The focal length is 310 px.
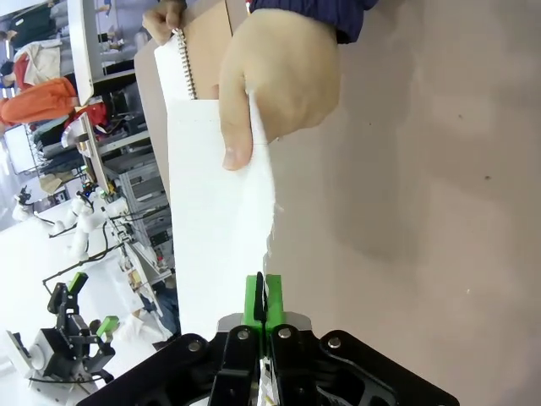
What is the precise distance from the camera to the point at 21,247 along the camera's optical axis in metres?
2.66

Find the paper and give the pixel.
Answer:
[212, 227]

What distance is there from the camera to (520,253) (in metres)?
0.19

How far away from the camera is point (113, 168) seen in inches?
89.40

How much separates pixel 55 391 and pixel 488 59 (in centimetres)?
65.1

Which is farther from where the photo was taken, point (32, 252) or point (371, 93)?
point (32, 252)

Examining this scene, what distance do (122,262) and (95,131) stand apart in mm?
1553

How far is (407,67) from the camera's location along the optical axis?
0.713 ft

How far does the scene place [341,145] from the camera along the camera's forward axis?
305 mm

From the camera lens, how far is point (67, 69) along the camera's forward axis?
8.529 feet

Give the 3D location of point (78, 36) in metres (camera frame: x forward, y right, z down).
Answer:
(1.259, -1.055, -0.960)

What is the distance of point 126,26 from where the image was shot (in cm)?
279.3

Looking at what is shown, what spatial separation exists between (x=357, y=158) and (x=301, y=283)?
0.775 feet

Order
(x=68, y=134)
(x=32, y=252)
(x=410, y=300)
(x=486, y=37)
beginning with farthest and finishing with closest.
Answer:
(x=32, y=252) → (x=68, y=134) → (x=410, y=300) → (x=486, y=37)

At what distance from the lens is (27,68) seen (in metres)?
2.31

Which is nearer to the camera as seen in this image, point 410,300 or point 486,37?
point 486,37

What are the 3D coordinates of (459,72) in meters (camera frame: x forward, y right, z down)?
(0.185, 0.143, -0.105)

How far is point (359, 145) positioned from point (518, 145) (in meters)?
0.15
